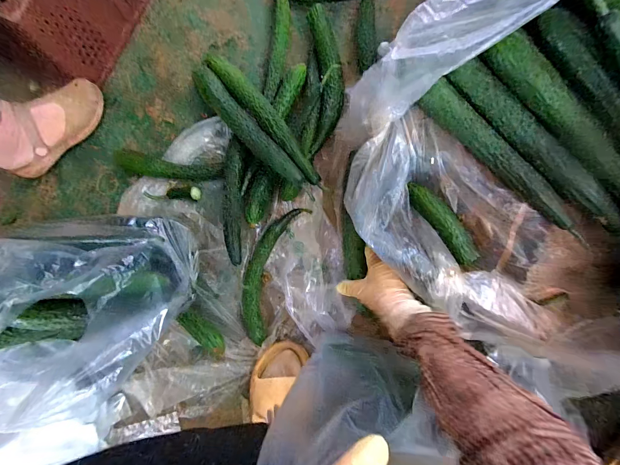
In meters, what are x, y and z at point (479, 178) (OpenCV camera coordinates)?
(0.235, -0.075, 0.412)

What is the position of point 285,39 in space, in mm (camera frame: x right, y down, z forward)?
(-47, -373, 572)

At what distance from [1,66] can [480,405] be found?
3.008 ft

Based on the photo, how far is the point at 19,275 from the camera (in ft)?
1.12

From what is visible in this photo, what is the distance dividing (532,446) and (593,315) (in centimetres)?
20.7

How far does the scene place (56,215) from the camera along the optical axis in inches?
23.85

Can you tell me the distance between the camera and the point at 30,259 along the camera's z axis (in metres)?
0.35

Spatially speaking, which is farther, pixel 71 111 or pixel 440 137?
pixel 71 111

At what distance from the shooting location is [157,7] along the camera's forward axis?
61.6cm

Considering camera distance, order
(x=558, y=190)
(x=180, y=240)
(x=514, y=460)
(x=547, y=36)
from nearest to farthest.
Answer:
(x=514, y=460), (x=547, y=36), (x=558, y=190), (x=180, y=240)

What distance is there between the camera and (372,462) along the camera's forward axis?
161mm

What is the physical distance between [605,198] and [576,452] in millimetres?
295

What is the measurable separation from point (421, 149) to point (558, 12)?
193 millimetres

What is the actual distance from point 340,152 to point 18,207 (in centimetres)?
66.5

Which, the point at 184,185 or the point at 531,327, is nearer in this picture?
the point at 531,327

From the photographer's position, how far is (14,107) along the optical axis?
0.53 m

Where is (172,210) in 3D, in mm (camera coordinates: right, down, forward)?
(-270, -44, 583)

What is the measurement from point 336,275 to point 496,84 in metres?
0.35

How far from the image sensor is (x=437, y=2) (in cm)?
34.4

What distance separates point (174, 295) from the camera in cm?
44.7

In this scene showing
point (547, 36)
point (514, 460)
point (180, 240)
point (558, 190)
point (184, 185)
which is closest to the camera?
point (514, 460)

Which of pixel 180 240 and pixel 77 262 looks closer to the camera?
pixel 77 262

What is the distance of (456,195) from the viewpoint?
0.44 m
